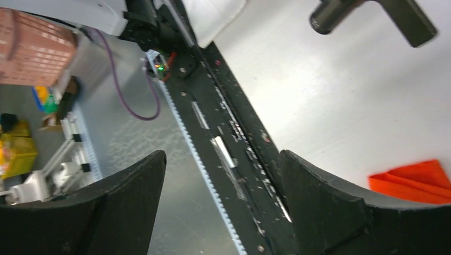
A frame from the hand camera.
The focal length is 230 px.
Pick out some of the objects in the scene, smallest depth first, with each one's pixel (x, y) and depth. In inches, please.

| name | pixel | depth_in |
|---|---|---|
| orange cloth | [426, 181] | 11.6 |
| pink plastic basket | [34, 51] | 27.2 |
| yellow plastic object | [42, 92] | 97.3 |
| yellow plastic object | [19, 153] | 102.1 |
| yellow plastic object | [21, 129] | 110.9 |

